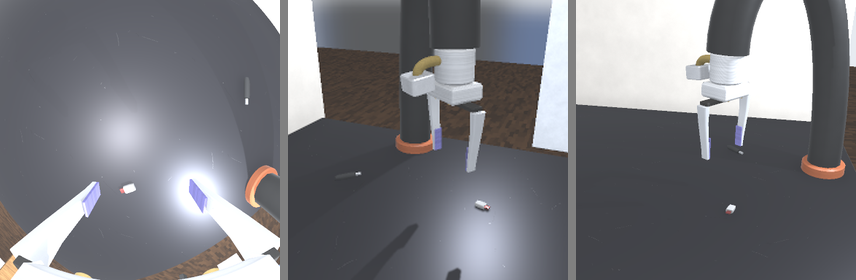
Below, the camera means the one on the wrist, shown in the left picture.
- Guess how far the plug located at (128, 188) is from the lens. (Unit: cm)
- It's about 21.3 centimeters away.
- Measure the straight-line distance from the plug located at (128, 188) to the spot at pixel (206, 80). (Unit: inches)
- The distance is about 8.2 inches.
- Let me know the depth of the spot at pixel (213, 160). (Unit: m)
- Somewhere near 0.211 meters.
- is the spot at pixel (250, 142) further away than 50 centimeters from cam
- no
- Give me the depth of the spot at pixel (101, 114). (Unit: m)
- The camera is 0.205 meters from the spot at pixel (101, 114).
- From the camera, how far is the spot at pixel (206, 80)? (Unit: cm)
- Somewhere near 19.3 centimeters.
